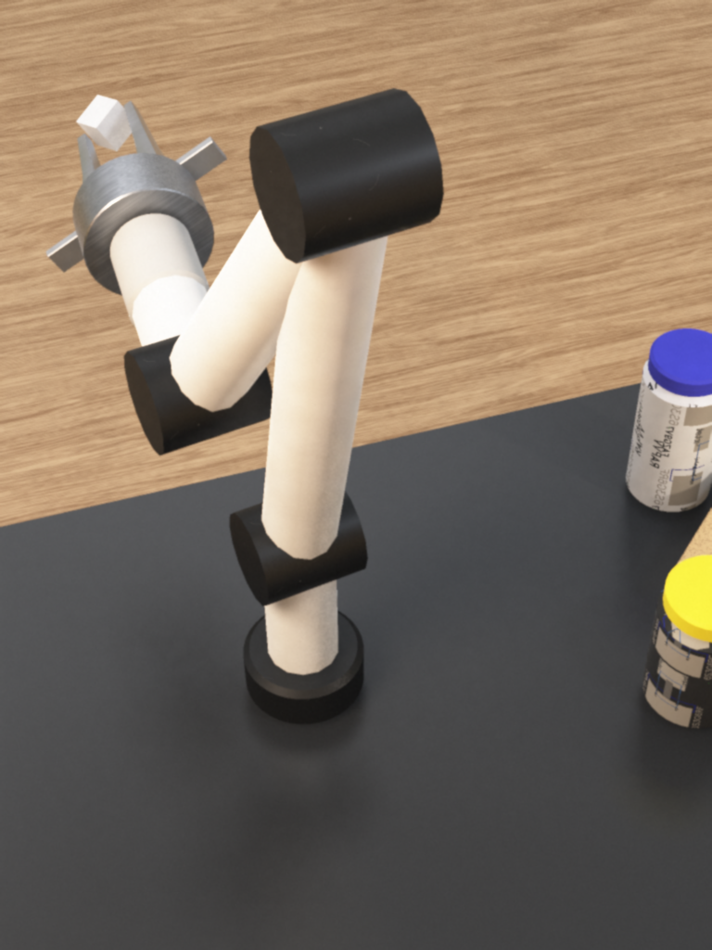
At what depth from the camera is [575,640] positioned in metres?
1.088

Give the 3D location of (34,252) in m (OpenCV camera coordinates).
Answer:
(-0.488, -0.337, 2.490)

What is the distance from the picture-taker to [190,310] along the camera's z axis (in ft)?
2.948

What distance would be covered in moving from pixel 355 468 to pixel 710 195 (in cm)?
154.7

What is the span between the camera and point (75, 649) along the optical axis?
1.086 m

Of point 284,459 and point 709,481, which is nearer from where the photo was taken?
point 284,459

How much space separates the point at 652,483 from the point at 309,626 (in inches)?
11.51

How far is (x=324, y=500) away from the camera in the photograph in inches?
34.99

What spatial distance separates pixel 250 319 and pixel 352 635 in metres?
0.331

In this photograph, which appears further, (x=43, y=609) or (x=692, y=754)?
(x=43, y=609)

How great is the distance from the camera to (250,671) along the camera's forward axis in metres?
1.033

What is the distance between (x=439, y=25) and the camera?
2.920m

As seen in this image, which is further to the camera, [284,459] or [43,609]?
[43,609]

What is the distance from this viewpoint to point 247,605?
1111mm

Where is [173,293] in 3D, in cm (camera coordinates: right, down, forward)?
(-10.1, -10.0, 90.8)

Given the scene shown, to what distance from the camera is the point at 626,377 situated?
2291 millimetres

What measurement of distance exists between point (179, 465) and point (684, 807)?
1278 mm
